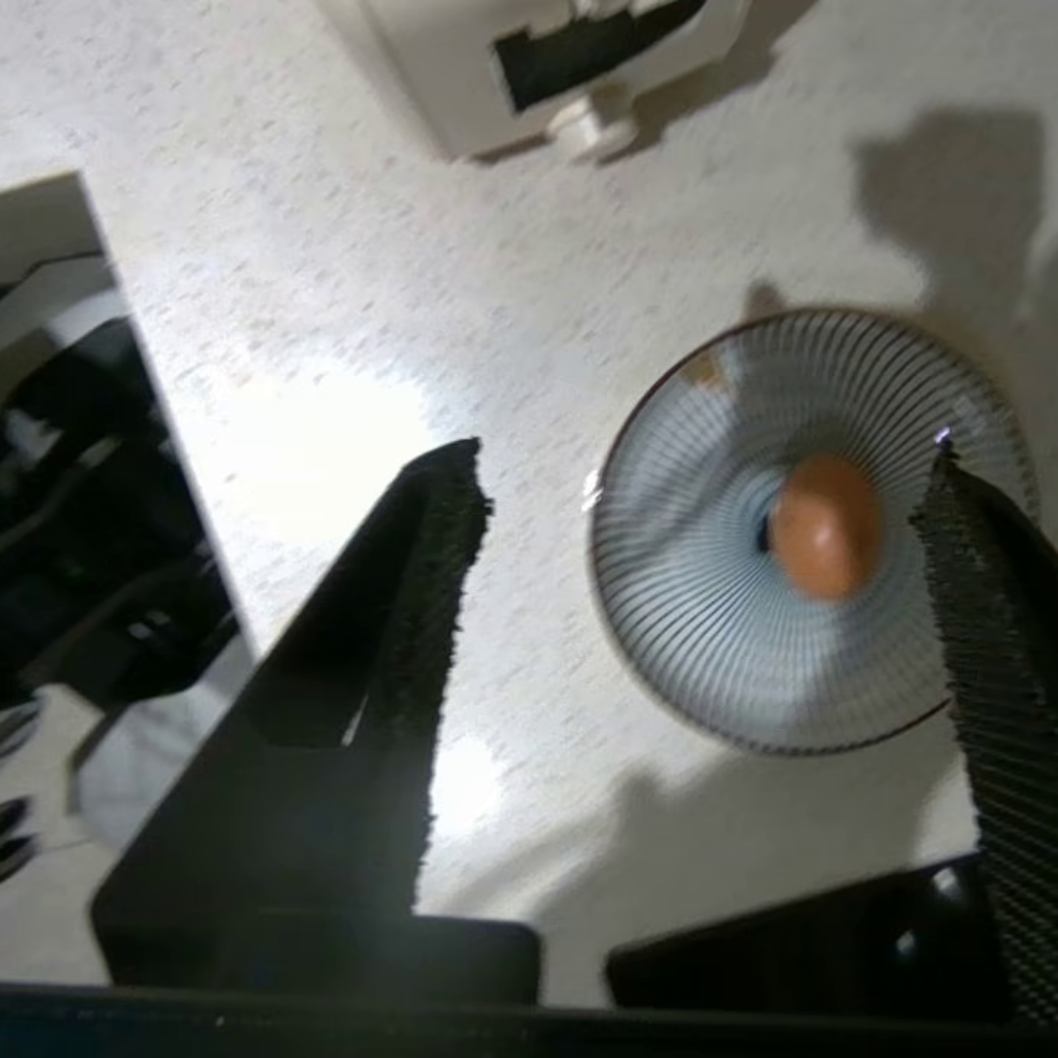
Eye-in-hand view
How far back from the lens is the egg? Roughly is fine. Roughly 0.35 m.
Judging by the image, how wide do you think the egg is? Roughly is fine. Roughly 0.04 m.
